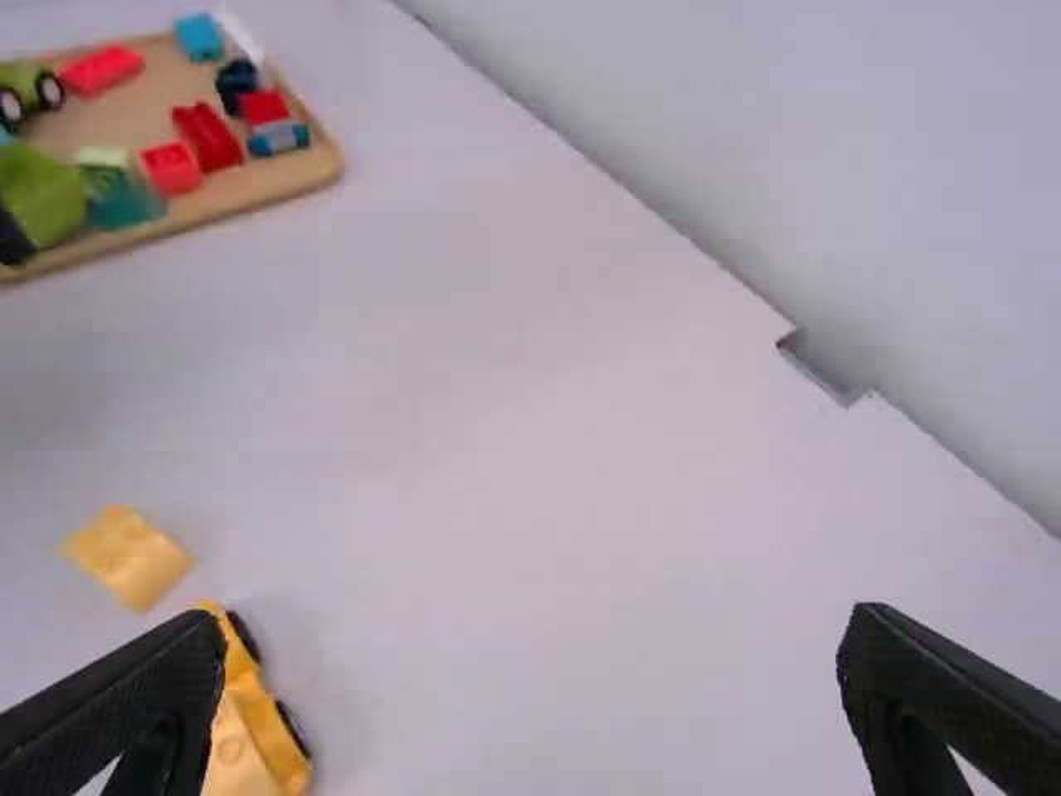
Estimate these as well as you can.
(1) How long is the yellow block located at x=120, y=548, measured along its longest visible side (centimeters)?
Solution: 5 cm
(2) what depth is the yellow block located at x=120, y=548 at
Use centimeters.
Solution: 31 cm
